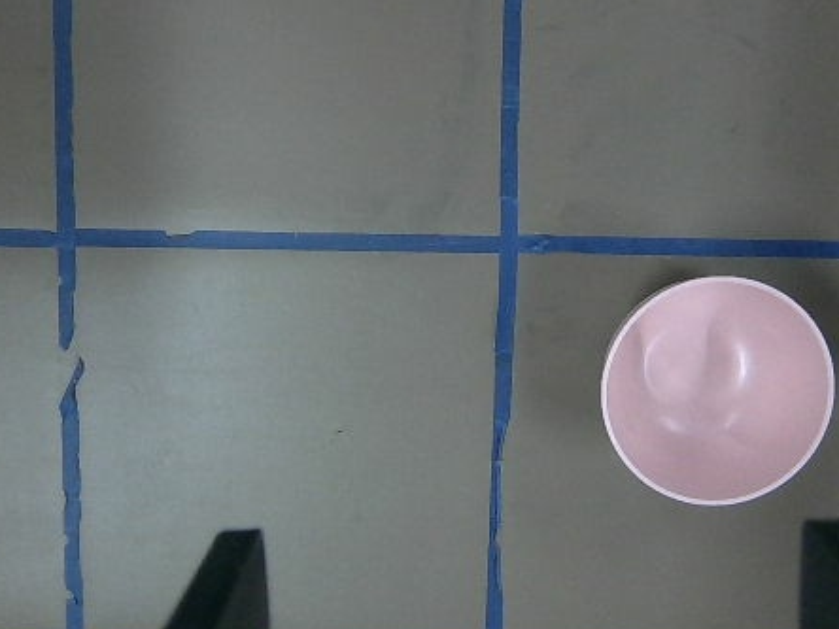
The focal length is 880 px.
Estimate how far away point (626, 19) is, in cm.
47.4
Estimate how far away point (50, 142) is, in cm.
47.3
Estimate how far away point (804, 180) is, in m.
0.487
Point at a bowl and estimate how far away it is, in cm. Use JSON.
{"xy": [719, 388], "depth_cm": 49.6}
